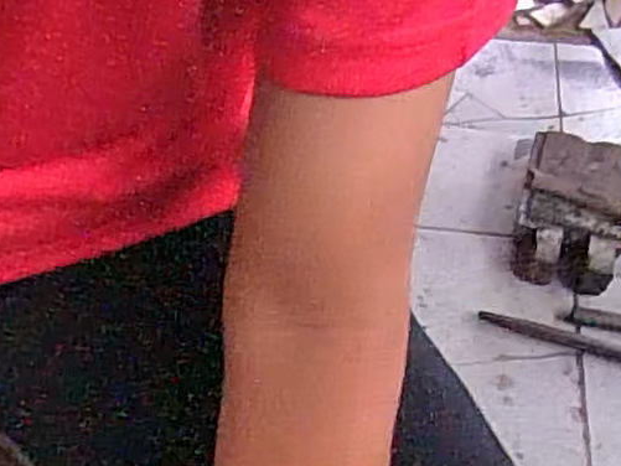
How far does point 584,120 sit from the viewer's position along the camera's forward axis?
1054 mm

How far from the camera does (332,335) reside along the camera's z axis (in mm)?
294

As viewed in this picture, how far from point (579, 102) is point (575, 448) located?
52.3 cm

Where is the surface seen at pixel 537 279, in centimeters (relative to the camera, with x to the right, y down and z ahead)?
(25.6, 5.3, 87.6)

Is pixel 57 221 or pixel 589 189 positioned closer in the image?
pixel 57 221

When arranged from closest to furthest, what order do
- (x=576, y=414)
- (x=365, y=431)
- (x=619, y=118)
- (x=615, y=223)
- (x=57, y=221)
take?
(x=365, y=431), (x=57, y=221), (x=576, y=414), (x=615, y=223), (x=619, y=118)

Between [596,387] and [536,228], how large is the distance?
193 mm

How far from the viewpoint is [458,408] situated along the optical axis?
405 mm

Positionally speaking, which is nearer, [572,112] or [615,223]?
[615,223]

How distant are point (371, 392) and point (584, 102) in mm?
899

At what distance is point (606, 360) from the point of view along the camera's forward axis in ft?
2.677

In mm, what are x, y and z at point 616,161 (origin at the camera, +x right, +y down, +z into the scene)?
(366, -85, 925)

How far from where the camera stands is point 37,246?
378mm

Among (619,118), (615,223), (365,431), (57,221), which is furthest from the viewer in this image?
(619,118)

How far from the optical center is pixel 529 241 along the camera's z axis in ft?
2.925

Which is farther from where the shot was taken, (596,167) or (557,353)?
(596,167)

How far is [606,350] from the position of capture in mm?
838

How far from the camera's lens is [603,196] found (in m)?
0.881

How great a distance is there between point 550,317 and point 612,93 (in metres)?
0.408

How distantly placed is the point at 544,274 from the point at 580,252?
0.152 ft

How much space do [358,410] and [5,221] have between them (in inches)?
7.41

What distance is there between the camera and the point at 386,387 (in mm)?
301

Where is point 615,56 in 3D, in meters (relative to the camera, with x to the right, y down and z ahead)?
(0.456, -0.264, 1.157)
